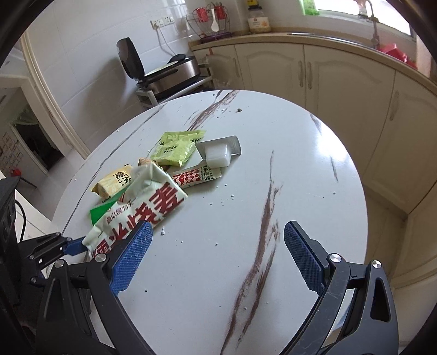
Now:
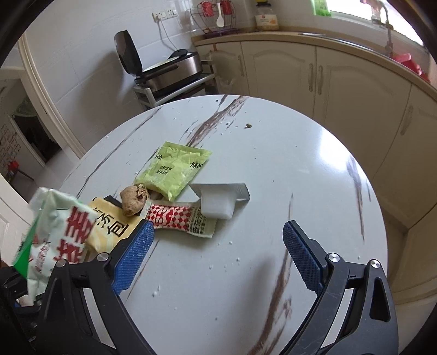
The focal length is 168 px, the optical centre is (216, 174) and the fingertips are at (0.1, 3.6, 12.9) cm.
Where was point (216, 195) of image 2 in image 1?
[217, 147]
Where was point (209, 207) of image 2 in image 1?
[212, 155]
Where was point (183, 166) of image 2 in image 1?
[185, 143]
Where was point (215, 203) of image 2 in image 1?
[217, 152]
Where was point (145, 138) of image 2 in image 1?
[154, 127]
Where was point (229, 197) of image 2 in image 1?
[227, 147]
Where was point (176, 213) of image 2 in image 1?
[187, 174]
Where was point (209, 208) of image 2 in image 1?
[213, 156]
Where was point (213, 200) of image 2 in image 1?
[215, 150]
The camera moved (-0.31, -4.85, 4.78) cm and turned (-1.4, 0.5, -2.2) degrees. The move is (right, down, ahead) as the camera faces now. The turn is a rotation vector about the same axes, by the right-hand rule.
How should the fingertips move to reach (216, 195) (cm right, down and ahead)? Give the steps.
In image 1: (217, 147)
Lens distortion: small
Corrected for the turn = (217, 147) rotated by (1.4, -0.5, 2.2) degrees = (217, 143)
Shift in y = 143 − 195 = -52 px
Pixels from centre = 143 − 174 = -31 px
Depth = (focal length × move down − pixels from centre × move ahead) / shift = (168 × (-4.85) − (-31) × 4.78) / (-52) = (-814.8 − (-148.18)) / (-52) = -666.62 / (-52) = 12.8 cm
Right of the camera = (x − centre x) × depth / focal length = (216 − 216) × 12.8 / 168 = 0.0 cm
Down from the camera = (y − centre y) × depth / focal length = (195 − 174) × 12.8 / 168 = 1.6 cm
Offset = (right, down, depth) − fingertips = (0.0, 1.6, 12.8) − (0.1, 3.6, 12.9) = (-0.1, -2.0, -0.1) cm
Would closing now pinch that exact spot? no
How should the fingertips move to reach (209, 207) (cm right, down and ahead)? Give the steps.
In image 1: (212, 155)
Lens distortion: small
Corrected for the turn = (212, 155) rotated by (1.4, -0.5, 2.2) degrees = (211, 151)
Shift in y = 151 − 207 = -56 px
Pixels from centre = 151 − 174 = -23 px
Depth = (focal length × move down − pixels from centre × move ahead) / shift = (168 × (-4.85) − (-23) × 4.78) / (-56) = (-814.8 − (-109.94)) / (-56) = -704.86 / (-56) = 12.6 cm
Right of the camera = (x − centre x) × depth / focal length = (209 − 216) × 12.6 / 168 = -0.5 cm
Down from the camera = (y − centre y) × depth / focal length = (207 − 174) × 12.6 / 168 = 2.5 cm
Offset = (right, down, depth) − fingertips = (-0.5, 2.5, 12.6) − (0.1, 3.6, 12.9) = (-0.6, -1.1, -0.3) cm
Would closing now pinch that exact spot? maybe
